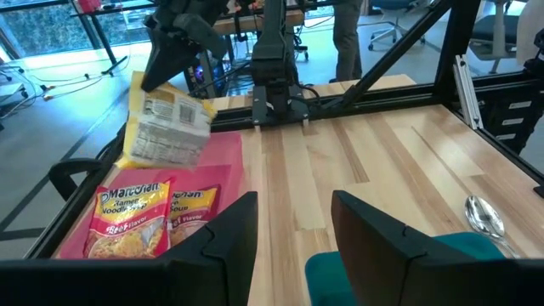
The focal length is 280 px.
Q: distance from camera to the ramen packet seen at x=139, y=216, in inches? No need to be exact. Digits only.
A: 13
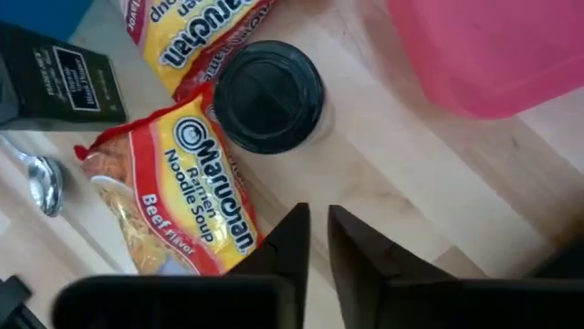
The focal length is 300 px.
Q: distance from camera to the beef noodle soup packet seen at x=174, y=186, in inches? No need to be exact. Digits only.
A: 8
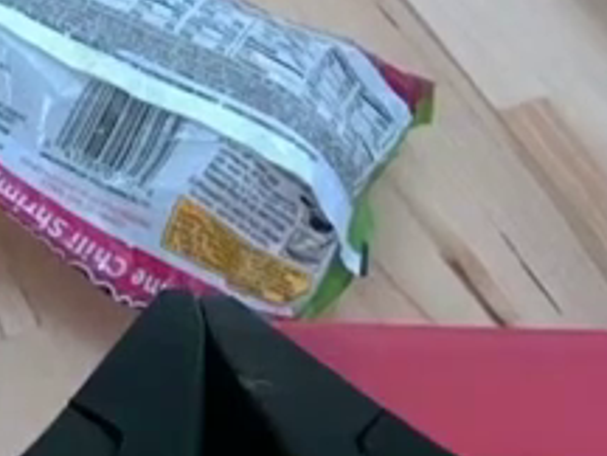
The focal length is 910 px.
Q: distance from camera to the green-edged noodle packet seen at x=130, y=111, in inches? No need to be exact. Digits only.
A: 9
